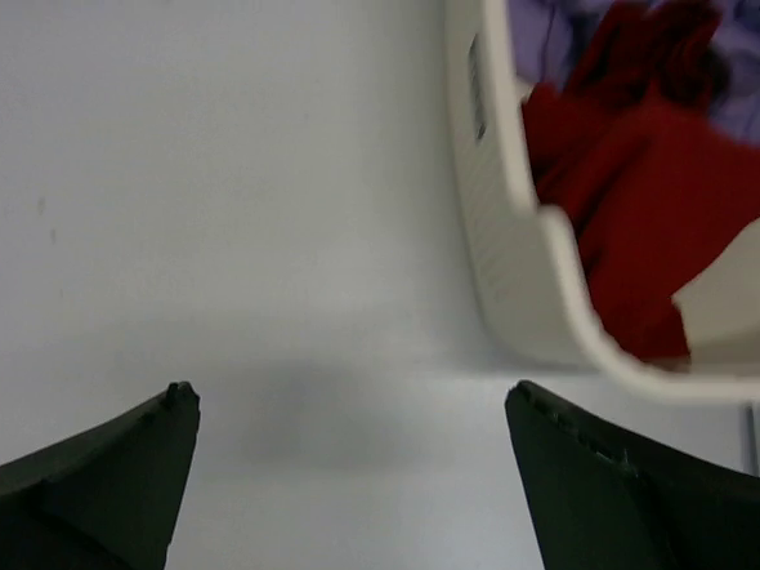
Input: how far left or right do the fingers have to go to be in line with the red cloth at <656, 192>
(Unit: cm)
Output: It's 14.5 cm right.
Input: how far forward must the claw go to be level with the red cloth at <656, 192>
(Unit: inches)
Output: Roughly 4.7 in.
